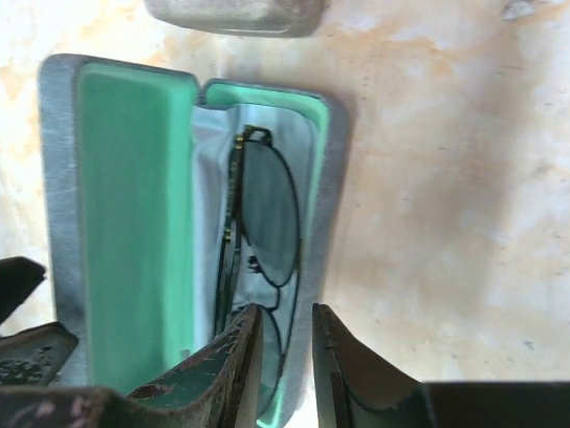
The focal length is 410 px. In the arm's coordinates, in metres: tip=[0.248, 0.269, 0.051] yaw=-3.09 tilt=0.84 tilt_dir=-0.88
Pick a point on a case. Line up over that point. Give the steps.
Case: at (116, 141)
Spot straight below the gripper: (340, 283)
Gap right in the image ≈ -0.058 m
Gap up in the image ≈ 0.059 m
Image right, in the arm's axes = (cos(yaw), sin(yaw)) = (cos(-3.09), sin(-3.09)) = (-0.999, -0.052)
Image up, in the arm's axes = (-sin(yaw), cos(yaw)) = (0.052, -0.999)
Move = gap right * image right + gap up * image up = -0.058 * (-0.999, -0.052) + 0.059 * (0.052, -0.999) = (0.061, -0.056) m
Goal = tip + move = (0.248, 0.269) + (0.061, -0.056) = (0.309, 0.213) m
Length of the move = sqrt(0.061^2 + (-0.056)^2) = 0.083 m
Lined up before moving (within 0.02 m)? 0.083 >= 0.02, so no
